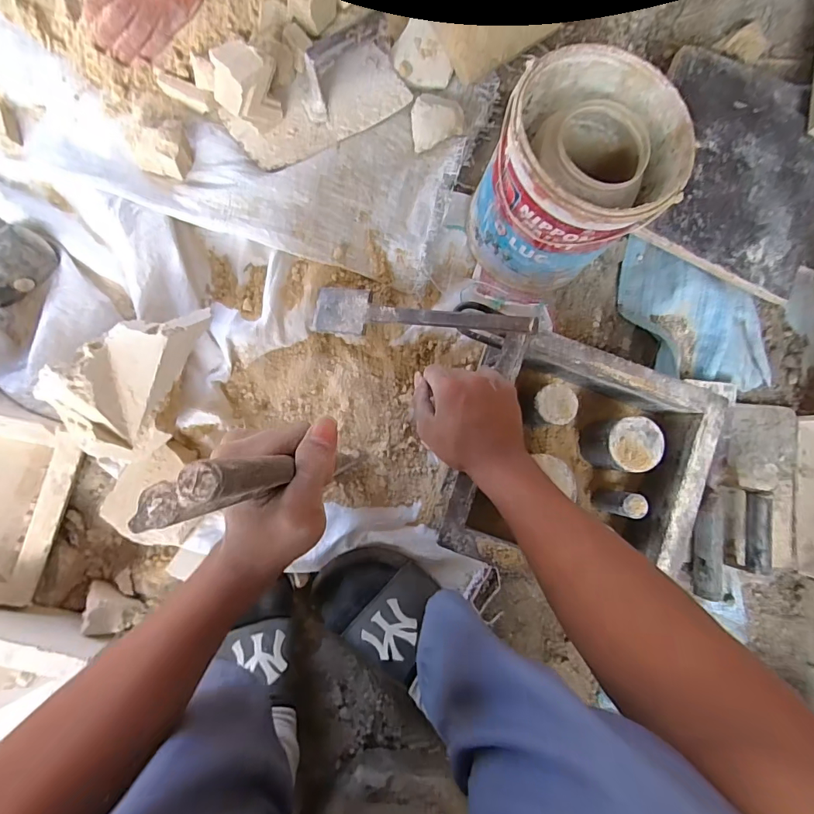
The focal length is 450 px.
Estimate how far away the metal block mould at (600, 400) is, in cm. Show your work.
Opposite edges: (449, 470), (692, 536)
Actual size ≈ 28.5 cm
Size in the image = √((692 - 449)² + (536 - 470)²) = 252 px
Distance = focal length × actual size / size in the image = 450 × 28.5 / 252 = 50.9 cm
